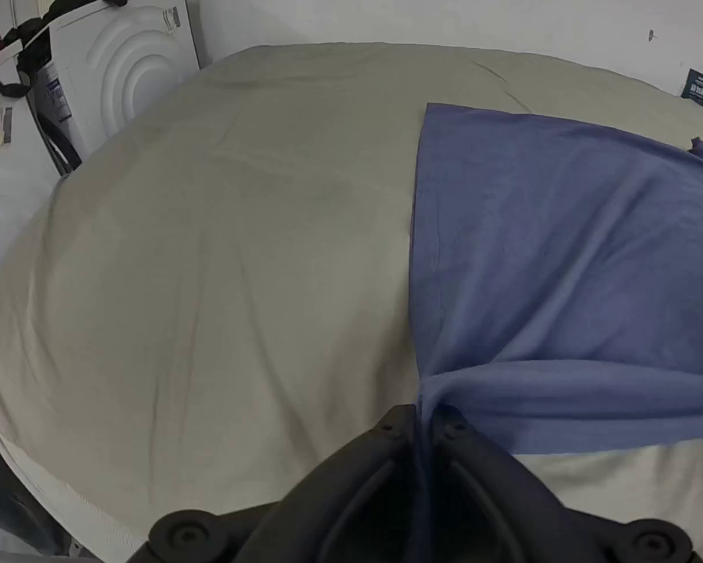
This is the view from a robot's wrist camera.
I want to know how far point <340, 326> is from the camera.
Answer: That's 21.1 cm.
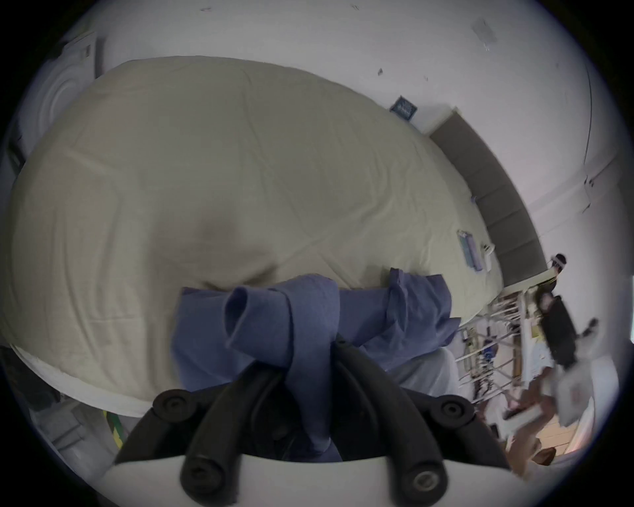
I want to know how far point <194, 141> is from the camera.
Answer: That's 22.5 cm.
